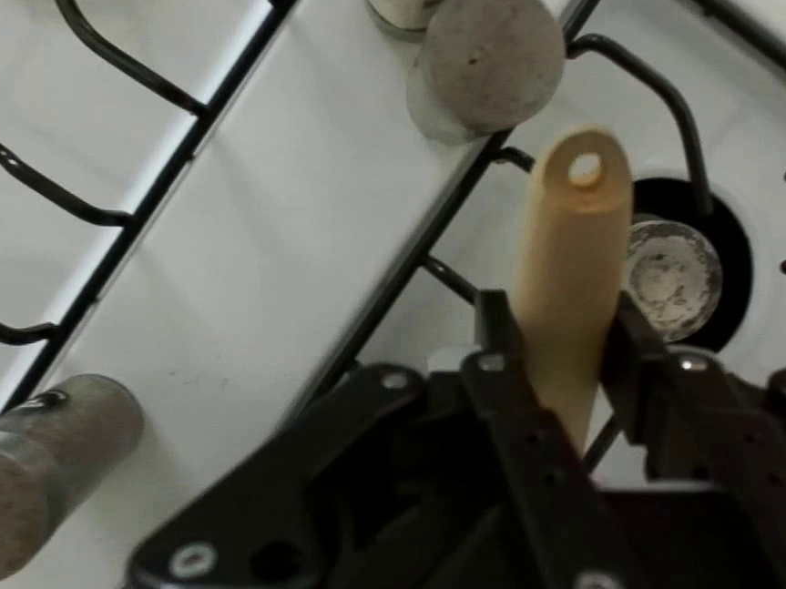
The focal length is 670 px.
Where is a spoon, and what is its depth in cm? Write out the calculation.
Pixel: (576, 242)
Endpoints: (516, 279), (619, 296)
Apparent size = sqrt((619 - 516)**2 + (296 - 279)**2) = 104 px
True size ~ 2.3 cm
Distance from the camera = focal length * true size / apparent size = 670 * 2.3 / 104 = 14.8 cm
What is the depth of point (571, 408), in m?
0.162
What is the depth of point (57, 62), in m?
0.294
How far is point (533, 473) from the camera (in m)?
0.089
